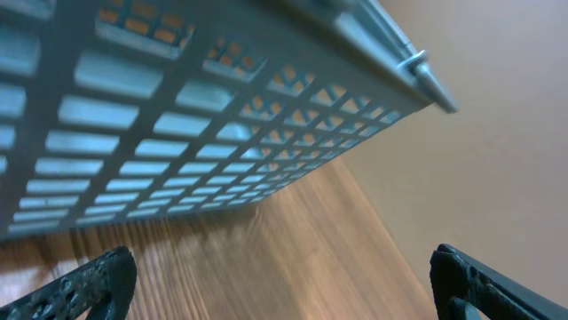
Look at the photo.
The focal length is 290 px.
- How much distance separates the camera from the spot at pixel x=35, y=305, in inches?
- 2.4in.
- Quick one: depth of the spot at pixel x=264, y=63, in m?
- 0.122m.
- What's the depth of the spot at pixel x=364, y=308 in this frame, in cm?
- 46.3cm.
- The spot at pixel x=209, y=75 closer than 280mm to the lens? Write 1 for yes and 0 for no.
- 1
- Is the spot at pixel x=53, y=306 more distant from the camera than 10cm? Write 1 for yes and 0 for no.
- 0
